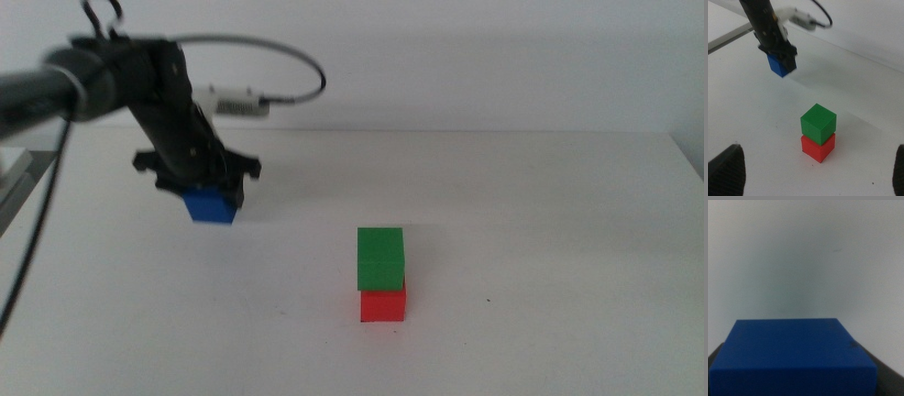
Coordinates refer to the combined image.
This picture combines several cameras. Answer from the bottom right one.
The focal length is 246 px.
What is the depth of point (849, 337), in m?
0.109
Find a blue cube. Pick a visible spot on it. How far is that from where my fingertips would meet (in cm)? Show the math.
Where the fingertips would meet: at (787, 362), depth ≈ 11.9 cm
Blue cube: at (793, 358), depth ≈ 9.0 cm
Forward = object depth − fingertip depth = 9.0 − 11.9 = -2.9 cm
Right of the fingertips ≈ 0.1 cm
Down from the fingertips ≈ -0.9 cm
Straight-line distance = √(forward² + right² + down²) = √((-2.9)² + 0.1² + (-0.9)²) = 3.0 cm
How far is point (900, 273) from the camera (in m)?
0.172
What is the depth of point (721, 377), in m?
0.084
